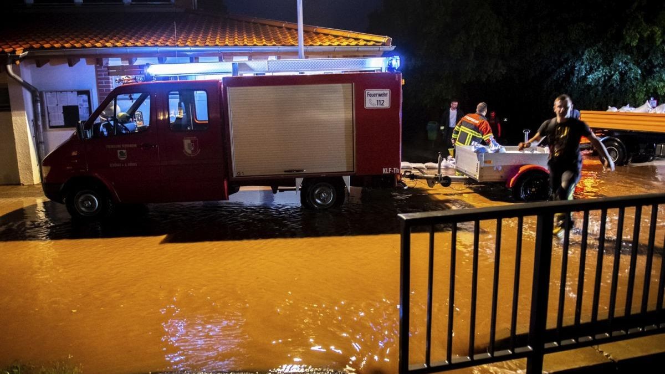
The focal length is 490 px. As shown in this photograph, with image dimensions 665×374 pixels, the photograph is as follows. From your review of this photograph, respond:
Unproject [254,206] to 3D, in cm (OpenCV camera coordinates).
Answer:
(-147, 38, 929)

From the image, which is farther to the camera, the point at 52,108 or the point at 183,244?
the point at 52,108

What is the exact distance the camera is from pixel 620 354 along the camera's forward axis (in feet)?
12.0

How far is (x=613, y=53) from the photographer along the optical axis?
59.5ft

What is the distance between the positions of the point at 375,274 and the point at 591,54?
54.8 feet

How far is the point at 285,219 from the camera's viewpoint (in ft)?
27.3

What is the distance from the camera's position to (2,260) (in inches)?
257

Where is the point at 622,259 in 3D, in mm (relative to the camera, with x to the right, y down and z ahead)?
(3528, 876, 5980)

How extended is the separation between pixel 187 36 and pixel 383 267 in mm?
9466

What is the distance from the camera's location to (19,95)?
11633mm

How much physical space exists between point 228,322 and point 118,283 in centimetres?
179

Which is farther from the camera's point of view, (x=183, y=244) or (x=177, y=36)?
(x=177, y=36)

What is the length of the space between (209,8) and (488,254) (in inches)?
1103

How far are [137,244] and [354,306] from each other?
3876mm

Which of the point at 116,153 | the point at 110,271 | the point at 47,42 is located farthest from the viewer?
the point at 47,42

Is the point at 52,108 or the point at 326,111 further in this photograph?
the point at 52,108

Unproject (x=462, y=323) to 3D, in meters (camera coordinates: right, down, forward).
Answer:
(1.16, 1.22, 4.39)

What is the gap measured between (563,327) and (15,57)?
12.2m

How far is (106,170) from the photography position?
26.4 feet

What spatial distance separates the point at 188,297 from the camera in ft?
17.1

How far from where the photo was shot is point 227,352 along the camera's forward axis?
4047mm

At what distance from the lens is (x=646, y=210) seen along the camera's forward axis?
7965 mm

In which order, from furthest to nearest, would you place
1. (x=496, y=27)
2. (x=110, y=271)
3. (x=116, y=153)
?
(x=496, y=27)
(x=116, y=153)
(x=110, y=271)
